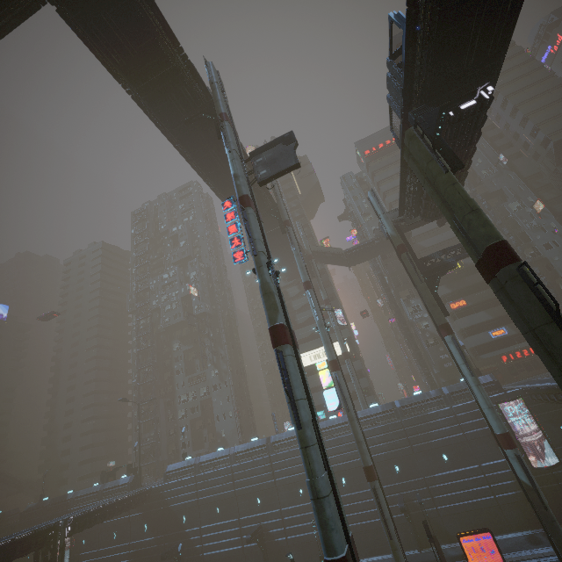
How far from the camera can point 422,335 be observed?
155 ft

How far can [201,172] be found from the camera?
31125 millimetres

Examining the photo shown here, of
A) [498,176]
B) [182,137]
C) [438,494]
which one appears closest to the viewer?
[182,137]

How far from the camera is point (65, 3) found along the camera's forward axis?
17.9 m

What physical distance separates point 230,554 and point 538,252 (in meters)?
64.4

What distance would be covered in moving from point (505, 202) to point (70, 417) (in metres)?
107

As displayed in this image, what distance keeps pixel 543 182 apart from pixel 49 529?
8832 centimetres

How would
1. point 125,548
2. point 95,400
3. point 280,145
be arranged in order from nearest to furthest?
point 280,145, point 125,548, point 95,400

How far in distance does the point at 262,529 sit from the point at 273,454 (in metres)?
8.34

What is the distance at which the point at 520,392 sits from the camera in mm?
31656

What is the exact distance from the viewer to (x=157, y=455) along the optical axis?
5653 centimetres

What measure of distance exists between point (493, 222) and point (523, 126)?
65.8ft

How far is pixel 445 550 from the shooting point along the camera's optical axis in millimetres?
28500

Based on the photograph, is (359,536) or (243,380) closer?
(359,536)

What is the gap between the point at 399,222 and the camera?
3177 cm

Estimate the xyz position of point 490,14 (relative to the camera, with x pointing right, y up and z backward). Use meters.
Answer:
(10.00, 12.72, -13.41)

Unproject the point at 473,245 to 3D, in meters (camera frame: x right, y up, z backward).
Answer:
(9.22, 1.70, -13.44)

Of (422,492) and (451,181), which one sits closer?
(451,181)

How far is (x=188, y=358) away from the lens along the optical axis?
66625 mm

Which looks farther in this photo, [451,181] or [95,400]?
[95,400]

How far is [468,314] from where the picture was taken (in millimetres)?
44906

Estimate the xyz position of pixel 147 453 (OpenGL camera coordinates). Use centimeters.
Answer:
(-2734, -3523, -5738)

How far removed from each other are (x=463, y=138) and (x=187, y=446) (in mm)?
66034
